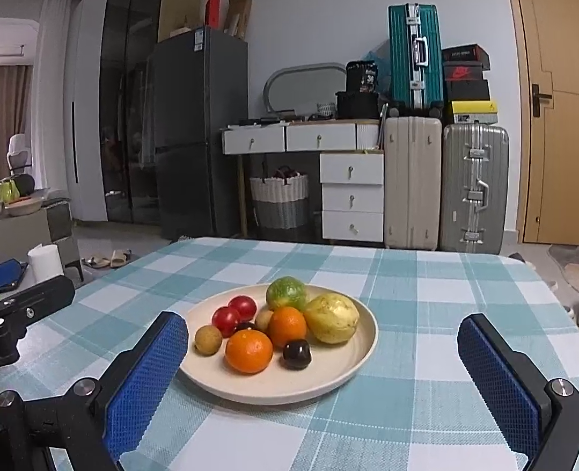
Input: Point (530, 78) is how far from the camera?
Output: About 1.72 m.
Input: i need the depth for point (385, 451)
Output: About 0.19 m.
Input: Which has the lower depth value, point (269, 73) or point (548, 143)?
Output: Point (548, 143).
Input: Tell me whether point (71, 256) is closer to the camera than point (328, 87).
Output: Yes.
Input: 0.9 m — is point (162, 122) closer than that to the camera?
Output: No.
Input: Roughly how far is point (328, 87) from point (385, 451) in the actual scene?
Output: About 2.30 m.
